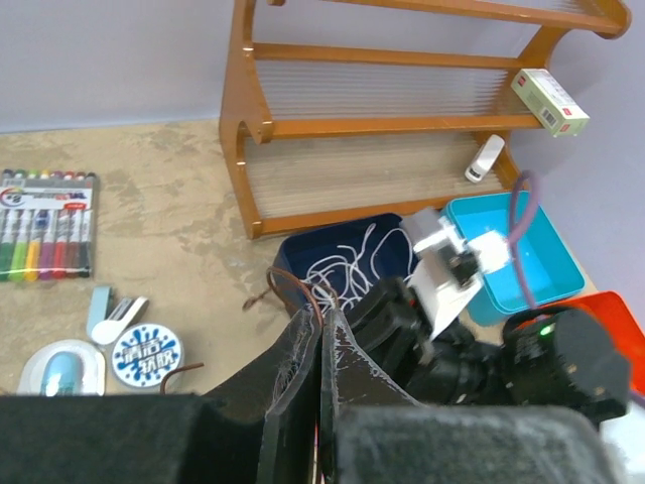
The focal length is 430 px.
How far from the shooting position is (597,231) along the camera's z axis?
0.737 m

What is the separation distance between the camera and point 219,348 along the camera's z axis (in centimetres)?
49.3

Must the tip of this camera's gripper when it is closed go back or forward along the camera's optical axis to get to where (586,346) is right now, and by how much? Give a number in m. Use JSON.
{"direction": "forward", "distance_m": 0.111}

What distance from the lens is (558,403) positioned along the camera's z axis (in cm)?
25.3

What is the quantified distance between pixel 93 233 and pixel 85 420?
547mm

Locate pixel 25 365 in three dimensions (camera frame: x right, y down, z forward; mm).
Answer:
(-287, 120, 430)

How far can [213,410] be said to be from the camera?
39 millimetres

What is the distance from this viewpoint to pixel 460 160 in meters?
0.772

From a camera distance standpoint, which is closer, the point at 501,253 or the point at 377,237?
the point at 501,253

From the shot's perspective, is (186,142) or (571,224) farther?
(571,224)

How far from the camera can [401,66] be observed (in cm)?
61.7

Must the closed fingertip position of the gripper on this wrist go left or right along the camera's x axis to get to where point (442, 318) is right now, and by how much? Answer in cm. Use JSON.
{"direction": "right", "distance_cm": 7.7}

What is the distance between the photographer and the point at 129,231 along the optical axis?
53.3 centimetres

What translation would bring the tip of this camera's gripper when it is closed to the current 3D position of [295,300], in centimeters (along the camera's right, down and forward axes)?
(-3.0, 4.2, 35.4)

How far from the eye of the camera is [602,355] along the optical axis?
0.850 feet

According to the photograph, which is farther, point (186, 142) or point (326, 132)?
point (186, 142)

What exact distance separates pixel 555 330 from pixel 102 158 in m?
0.555

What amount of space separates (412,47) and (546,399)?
0.548 metres

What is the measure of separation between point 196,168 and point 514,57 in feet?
1.872

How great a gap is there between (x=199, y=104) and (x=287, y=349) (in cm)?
60.4

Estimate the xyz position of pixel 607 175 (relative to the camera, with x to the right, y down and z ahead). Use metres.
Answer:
(0.481, -0.112, 0.703)

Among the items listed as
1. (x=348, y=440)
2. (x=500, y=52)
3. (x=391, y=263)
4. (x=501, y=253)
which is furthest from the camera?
(x=500, y=52)

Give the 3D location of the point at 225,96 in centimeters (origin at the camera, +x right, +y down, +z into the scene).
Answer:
(-12.5, -18.7, 56.6)

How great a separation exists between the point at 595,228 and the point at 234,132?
0.631 metres

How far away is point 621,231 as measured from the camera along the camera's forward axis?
700 mm

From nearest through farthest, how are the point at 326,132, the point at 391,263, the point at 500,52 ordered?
the point at 326,132 < the point at 391,263 < the point at 500,52

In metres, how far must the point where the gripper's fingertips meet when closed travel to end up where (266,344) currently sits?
0.380
